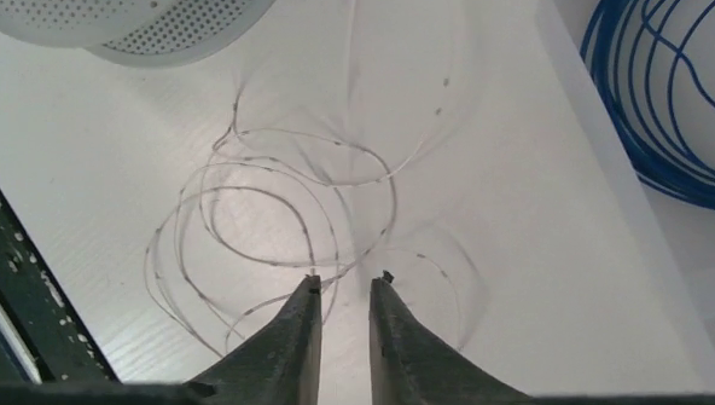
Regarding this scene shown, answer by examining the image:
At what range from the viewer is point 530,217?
258mm

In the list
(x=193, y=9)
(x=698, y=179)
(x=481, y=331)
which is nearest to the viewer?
(x=698, y=179)

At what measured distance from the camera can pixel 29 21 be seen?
9.67 inches

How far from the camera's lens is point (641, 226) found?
0.800 feet

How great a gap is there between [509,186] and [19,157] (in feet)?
1.01

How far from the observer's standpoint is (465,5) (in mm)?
258

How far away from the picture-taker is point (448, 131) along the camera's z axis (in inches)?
10.43

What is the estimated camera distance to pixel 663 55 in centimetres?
23.4

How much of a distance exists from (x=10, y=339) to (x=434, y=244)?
30.1 cm

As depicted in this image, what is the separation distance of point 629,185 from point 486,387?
0.20 meters

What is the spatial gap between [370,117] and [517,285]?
0.375 ft

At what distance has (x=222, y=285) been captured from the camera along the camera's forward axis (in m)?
0.31

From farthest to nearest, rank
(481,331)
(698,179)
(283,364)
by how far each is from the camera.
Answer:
(481,331), (698,179), (283,364)

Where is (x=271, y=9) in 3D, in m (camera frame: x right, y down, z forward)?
(-0.047, -0.104, 0.284)

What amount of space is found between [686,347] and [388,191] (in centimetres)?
16.1

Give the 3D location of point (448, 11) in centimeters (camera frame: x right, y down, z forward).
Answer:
(4.5, -9.3, 26.0)

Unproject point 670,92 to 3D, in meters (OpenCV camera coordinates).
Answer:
(0.138, -0.048, 0.232)

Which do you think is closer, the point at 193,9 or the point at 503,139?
the point at 503,139

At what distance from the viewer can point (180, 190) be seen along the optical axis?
0.31 meters

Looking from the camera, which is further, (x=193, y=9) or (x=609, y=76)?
(x=193, y=9)

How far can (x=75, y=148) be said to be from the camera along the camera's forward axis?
1.068 feet

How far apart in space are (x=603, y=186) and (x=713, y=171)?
0.04m

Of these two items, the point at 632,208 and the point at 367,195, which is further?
the point at 367,195
